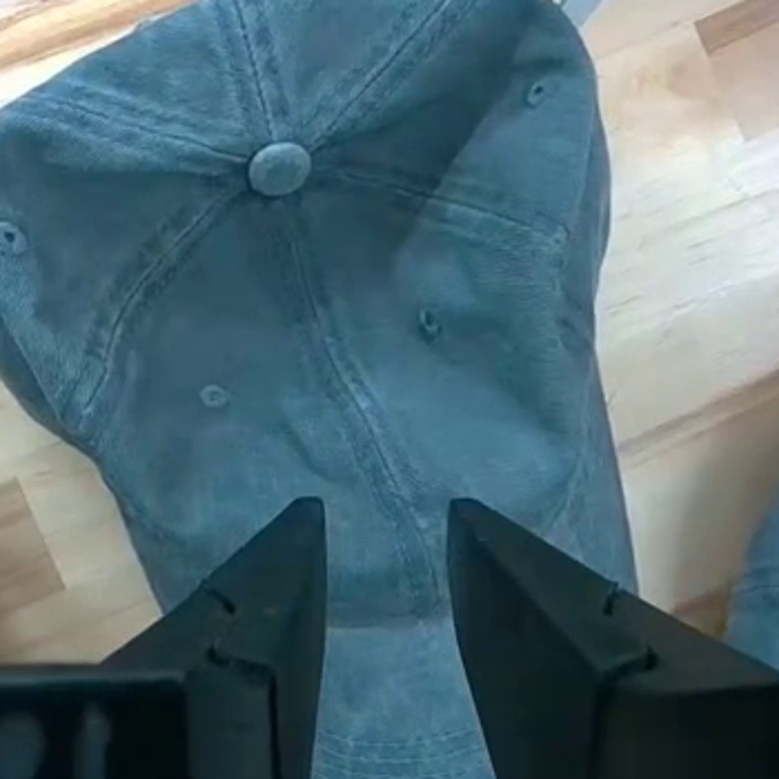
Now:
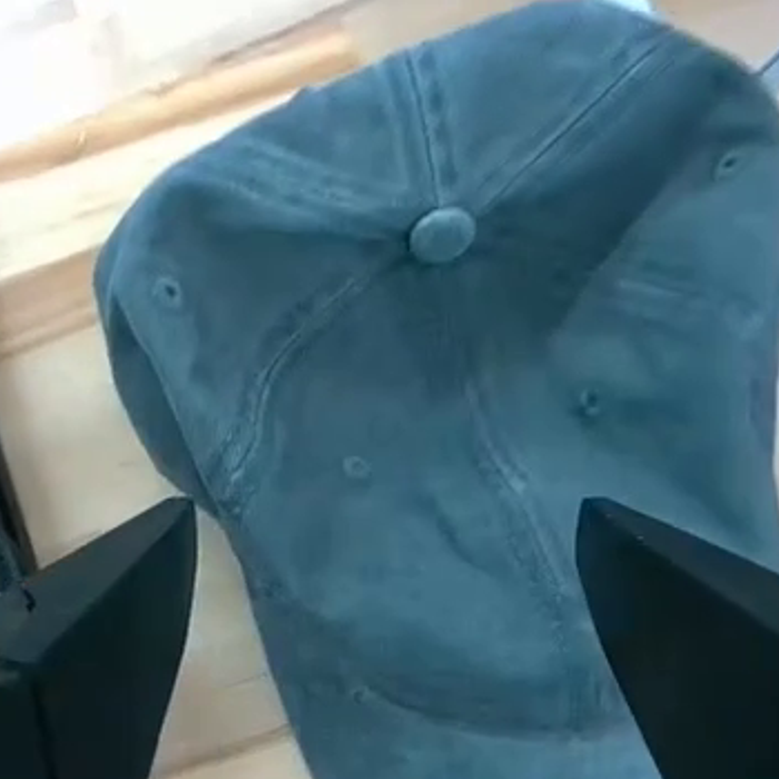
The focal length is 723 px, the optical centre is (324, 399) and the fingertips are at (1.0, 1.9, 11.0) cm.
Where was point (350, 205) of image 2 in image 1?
[185, 143]
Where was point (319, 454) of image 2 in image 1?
[177, 384]
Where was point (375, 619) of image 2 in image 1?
[232, 532]
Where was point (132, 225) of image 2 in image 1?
out of view
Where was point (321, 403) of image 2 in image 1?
[178, 337]
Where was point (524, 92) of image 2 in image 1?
[347, 26]
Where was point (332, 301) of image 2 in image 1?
[182, 236]
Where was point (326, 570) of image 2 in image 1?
[183, 491]
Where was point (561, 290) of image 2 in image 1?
[399, 216]
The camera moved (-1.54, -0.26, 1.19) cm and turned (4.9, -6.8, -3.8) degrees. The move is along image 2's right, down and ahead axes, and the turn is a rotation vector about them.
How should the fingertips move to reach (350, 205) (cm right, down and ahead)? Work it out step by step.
Match in image 1: (185, 143)
Lens distortion: small
With the camera's turn undone = (185, 143) rotated by (-4.9, 6.8, 3.8) degrees = (289, 208)
Parallax in x = 289 − 350 = -61 px
Pixels from centre = 289 − 324 = -35 px
Depth = (focal length × move right − pixels from centre × move ahead) / parallax = (723 × (-1.54) − (-35) × 1.19) / (-61) = (-1113.42 − (-41.65)) / (-61) = -1071.77 / (-61) = 17.6 cm
Right of the camera = (x − centre x) × depth / focal length = (350 − 324) × 17.6 / 723 = 0.6 cm
Down from the camera = (y − centre y) × depth / focal length = (205 − 399) × 17.6 / 723 = -4.7 cm
Offset = (right, down, depth) − fingertips = (0.6, -4.7, 17.6) − (1.0, 1.9, 11.0) = (-0.4, -6.6, 6.6) cm
Between the fingers? no
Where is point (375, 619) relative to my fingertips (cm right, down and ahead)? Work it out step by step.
Match in image 1: (232, 532)
Lens distortion: small
With the camera's turn undone = (232, 532) rotated by (-4.9, 6.8, 3.8) degrees = (307, 592)
Parallax in x = 307 − 375 = -68 px
Pixels from centre = 307 − 324 = -17 px
Depth = (focal length × move right − pixels from centre × move ahead) / parallax = (723 × (-1.54) − (-17) × 1.19) / (-68) = (-1113.42 − (-20.23)) / (-68) = -1093.19 / (-68) = 16.1 cm
Right of the camera = (x − centre x) × depth / focal length = (375 − 324) × 16.1 / 723 = 1.1 cm
Down from the camera = (y − centre y) × depth / focal length = (619 − 399) × 16.1 / 723 = 4.9 cm
Offset = (right, down, depth) − fingertips = (1.1, 4.9, 16.1) − (1.0, 1.9, 11.0) = (0.1, 3.0, 5.1) cm
Between the fingers? no
